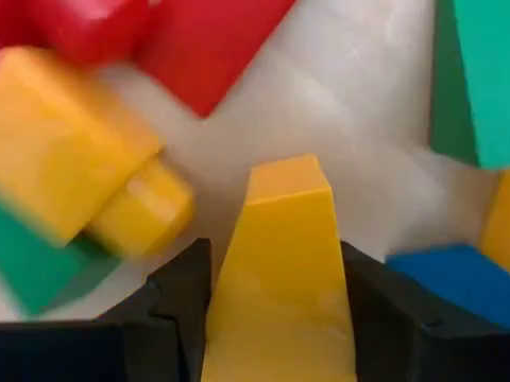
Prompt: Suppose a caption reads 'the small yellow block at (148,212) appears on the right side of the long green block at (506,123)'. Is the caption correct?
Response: no

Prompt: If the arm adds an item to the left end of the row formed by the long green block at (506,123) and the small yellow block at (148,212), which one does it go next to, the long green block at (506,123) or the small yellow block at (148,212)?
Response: the small yellow block

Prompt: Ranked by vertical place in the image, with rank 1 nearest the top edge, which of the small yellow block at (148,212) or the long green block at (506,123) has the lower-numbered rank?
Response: the long green block

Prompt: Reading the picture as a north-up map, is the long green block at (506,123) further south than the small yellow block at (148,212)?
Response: no

